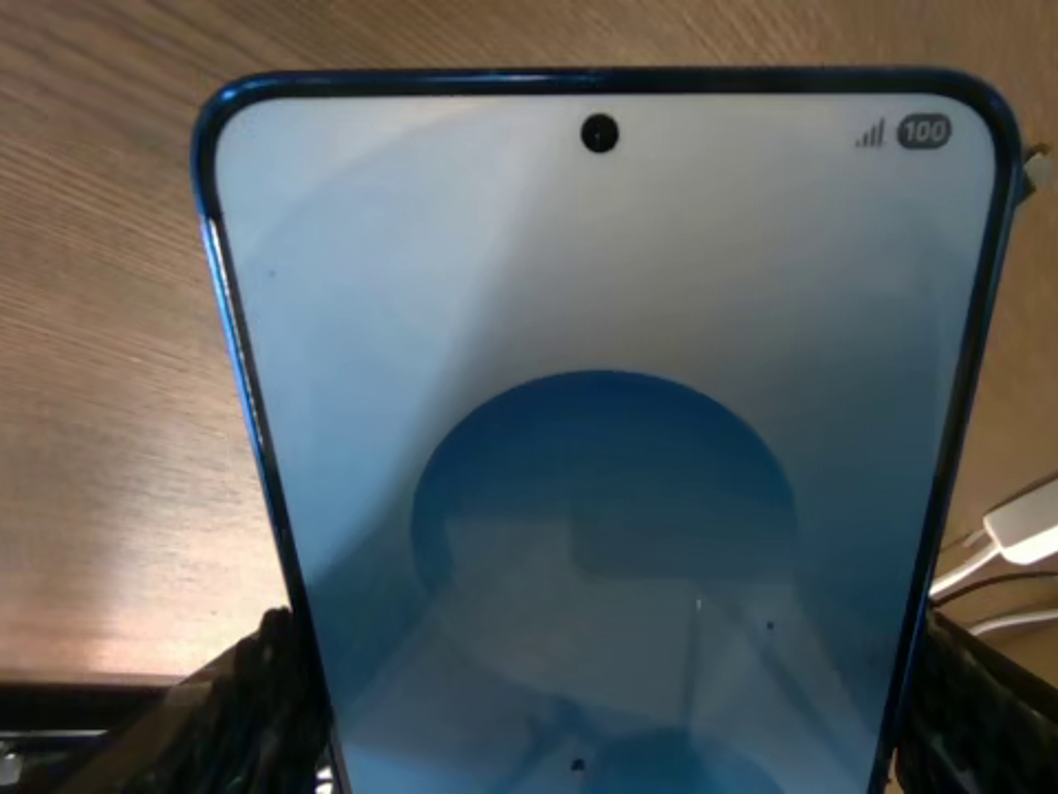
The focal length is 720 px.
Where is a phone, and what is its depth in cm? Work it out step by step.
Location: (605, 290)
Opposite edges: (252, 431), (962, 431)
Apparent span = 962 − 252 = 710 px
Physical span ≈ 7.5 cm
Depth = focal length × physical span ÷ apparent span = 720 × 7.5 ÷ 710 = 7.6 cm
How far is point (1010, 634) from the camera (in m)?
0.726
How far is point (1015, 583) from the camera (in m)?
0.578
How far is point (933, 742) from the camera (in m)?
0.084
